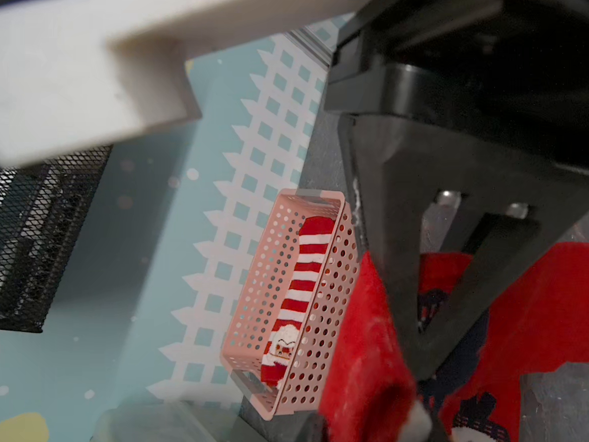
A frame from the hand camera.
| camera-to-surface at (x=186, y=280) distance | 68cm |
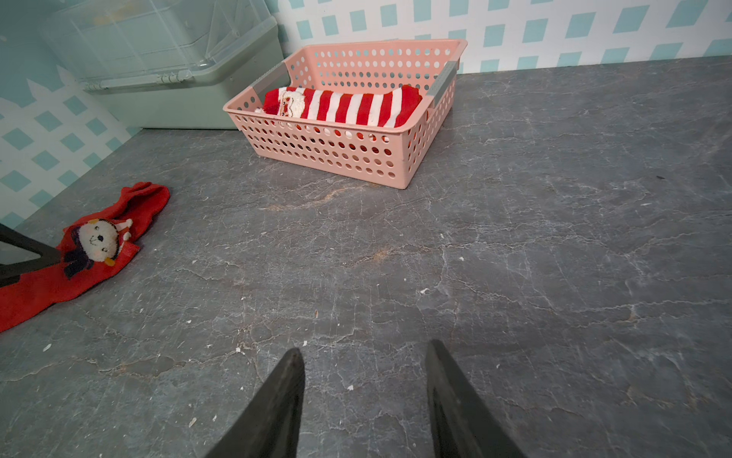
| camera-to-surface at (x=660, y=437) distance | 15cm |
